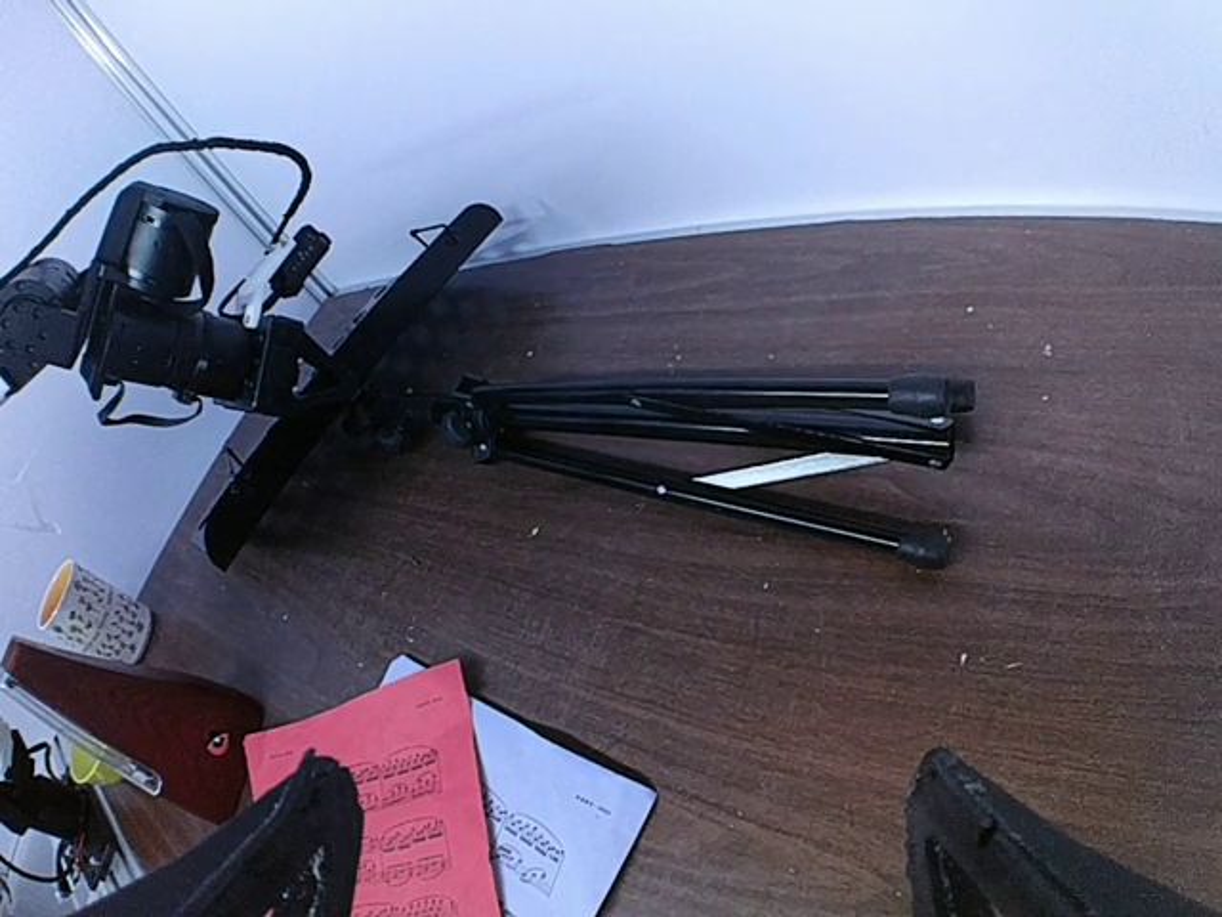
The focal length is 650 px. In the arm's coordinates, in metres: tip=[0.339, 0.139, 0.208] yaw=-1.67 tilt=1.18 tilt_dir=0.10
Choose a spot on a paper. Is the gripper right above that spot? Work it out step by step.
Paper: at (566, 820)
Going straight down, the gripper lands at: (829, 864)
Offset right in the picture ≈ -0.125 m
Offset up in the picture ≈ 0.033 m
Picture right, in the arm's axes = (cos(yaw), sin(yaw)) = (cos(-1.67), sin(-1.67)) = (-0.099, -0.995)
Picture up, in the arm's axes = (-sin(yaw), cos(yaw)) = (0.995, -0.099)
Move = offset right × picture right + offset up × picture up = -0.125 × (-0.099, -0.995) + 0.033 × (0.995, -0.099) = (0.045, 0.121) m
Goal = tip + move = (0.339, 0.139) + (0.045, 0.121) = (0.384, 0.260) m
Distance to move = √(0.045² + 0.121²) = 0.129 m
Lined up (within 0.02 m)? 0.129 ≥ 0.02, so no
